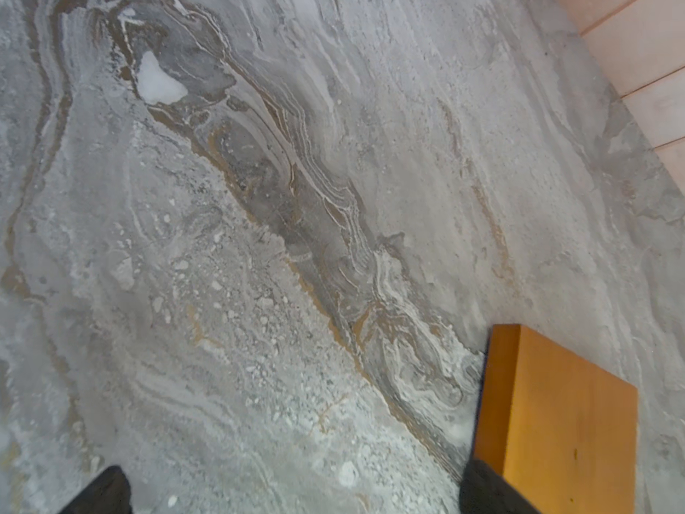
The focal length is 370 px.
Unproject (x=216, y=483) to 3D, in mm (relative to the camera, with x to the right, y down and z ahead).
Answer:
(-48, 81, 132)

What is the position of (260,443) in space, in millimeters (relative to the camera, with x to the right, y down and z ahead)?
(-34, 71, 144)

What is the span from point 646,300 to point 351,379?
287mm

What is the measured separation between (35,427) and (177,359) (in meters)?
0.047

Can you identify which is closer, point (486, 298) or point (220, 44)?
point (220, 44)

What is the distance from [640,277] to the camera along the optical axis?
33.2 centimetres

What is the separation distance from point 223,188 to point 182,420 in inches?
3.45

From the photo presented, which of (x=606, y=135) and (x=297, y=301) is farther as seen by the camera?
(x=606, y=135)

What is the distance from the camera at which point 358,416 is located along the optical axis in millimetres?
171

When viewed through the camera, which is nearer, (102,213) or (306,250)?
(102,213)

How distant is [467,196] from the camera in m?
0.235

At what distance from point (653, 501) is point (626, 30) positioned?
0.342 meters

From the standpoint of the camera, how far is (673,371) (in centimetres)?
33.7

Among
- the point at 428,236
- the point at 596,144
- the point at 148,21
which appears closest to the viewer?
the point at 148,21

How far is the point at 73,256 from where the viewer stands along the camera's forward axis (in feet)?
0.388

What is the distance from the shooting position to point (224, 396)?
0.139 metres

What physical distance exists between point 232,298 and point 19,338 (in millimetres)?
72

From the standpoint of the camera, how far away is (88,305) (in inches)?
4.66

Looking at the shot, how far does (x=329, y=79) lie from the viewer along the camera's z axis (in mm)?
192

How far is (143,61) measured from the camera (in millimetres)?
142

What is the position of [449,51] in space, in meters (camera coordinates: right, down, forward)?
(0.065, -0.120, 0.246)

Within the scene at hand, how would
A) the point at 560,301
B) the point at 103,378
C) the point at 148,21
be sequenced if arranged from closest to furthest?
the point at 103,378
the point at 148,21
the point at 560,301

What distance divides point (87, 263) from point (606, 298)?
337 millimetres
